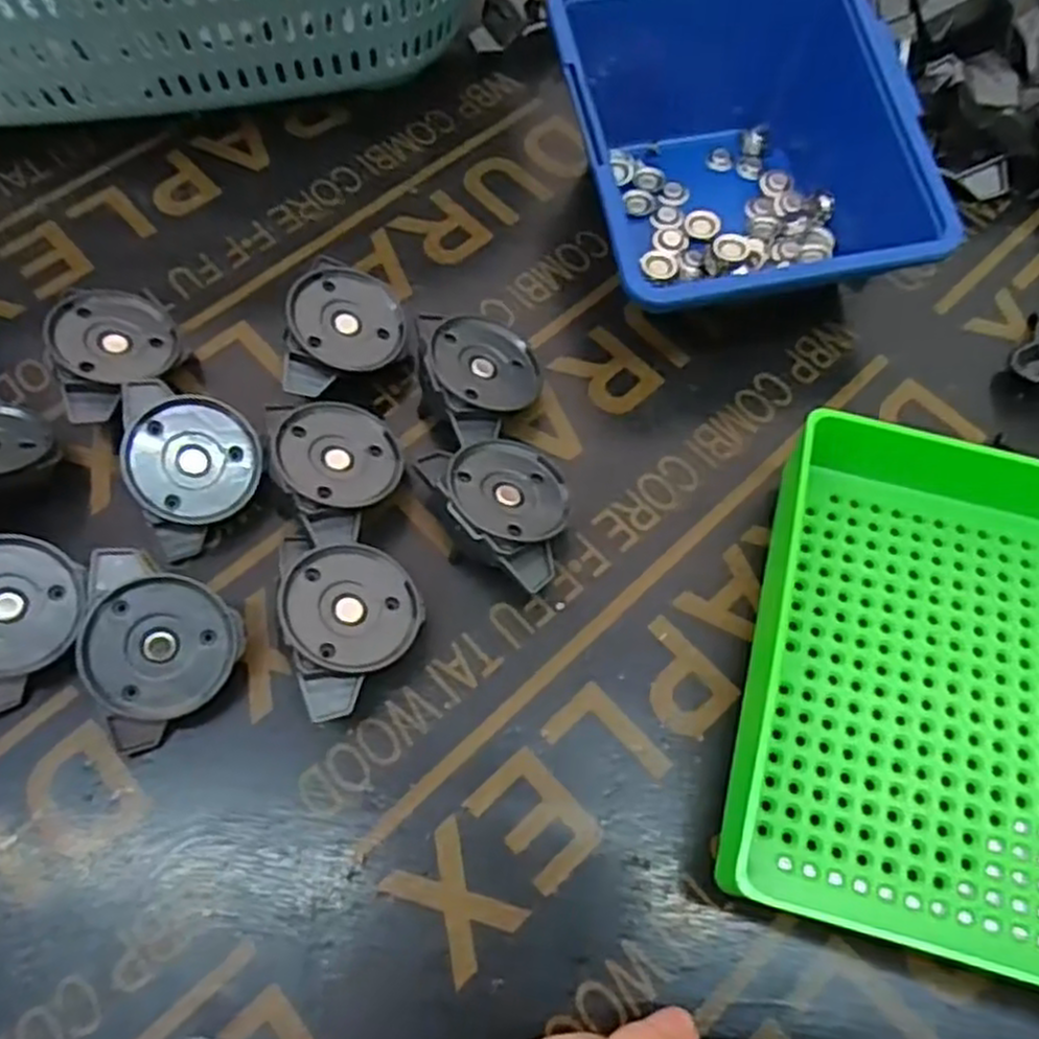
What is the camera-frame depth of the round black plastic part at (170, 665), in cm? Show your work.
Opposite edges: (136, 549), (136, 755)
Actual size across the line of sight ≈ 6.3 cm
Size in pixels = 755 - 549 = 206 px
Focal length ≈ 790 px
Depth = focal length * actual size / size in pixels = 790 * 6.3 / 206 = 24.2 cm
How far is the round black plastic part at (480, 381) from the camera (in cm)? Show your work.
Opposite edges: (469, 315), (469, 446)
Actual size across the line of sight ≈ 4.7 cm
Size in pixels = 446 - 315 = 131 px
Depth = focal length * actual size / size in pixels = 790 * 4.7 / 131 = 28.3 cm
